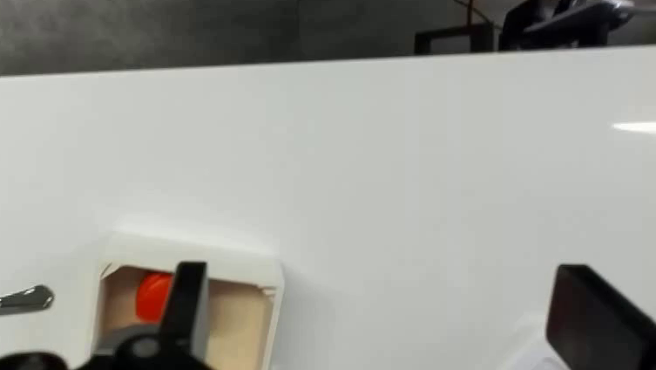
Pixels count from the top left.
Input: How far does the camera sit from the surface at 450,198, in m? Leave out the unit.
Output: 0.511
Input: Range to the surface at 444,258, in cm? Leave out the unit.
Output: 52.0
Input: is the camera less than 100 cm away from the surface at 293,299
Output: yes
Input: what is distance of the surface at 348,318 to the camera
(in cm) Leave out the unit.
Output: 51.8
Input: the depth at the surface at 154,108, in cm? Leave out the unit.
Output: 46.4
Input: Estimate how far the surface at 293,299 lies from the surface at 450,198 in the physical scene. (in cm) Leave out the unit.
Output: 14.7
